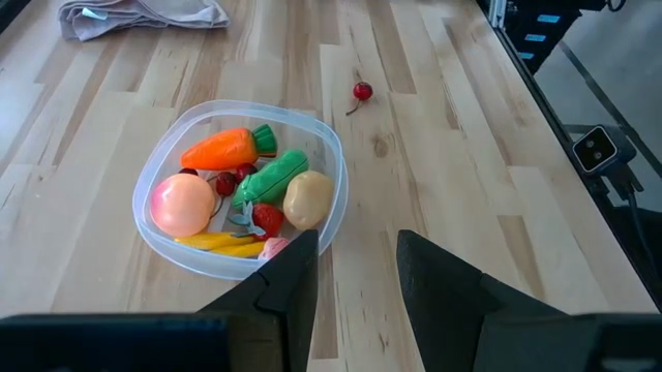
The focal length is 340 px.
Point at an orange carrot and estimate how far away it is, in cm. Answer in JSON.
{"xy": [220, 148], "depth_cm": 31.8}
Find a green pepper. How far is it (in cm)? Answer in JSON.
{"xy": [271, 177], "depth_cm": 31.7}
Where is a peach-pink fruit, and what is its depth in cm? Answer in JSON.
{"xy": [182, 203], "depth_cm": 27.8}
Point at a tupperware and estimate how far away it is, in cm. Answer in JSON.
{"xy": [240, 186], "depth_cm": 31.4}
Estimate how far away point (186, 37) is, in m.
0.474
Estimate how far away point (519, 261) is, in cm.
33.6
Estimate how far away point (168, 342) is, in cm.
3.5
